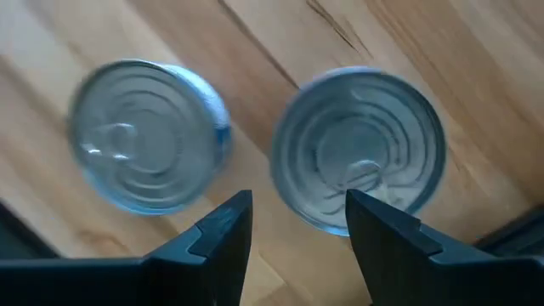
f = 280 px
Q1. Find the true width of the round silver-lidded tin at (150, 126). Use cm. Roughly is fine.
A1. Looks like 9 centimeters.

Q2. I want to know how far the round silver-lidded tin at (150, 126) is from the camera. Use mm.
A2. About 152 millimeters from the camera.

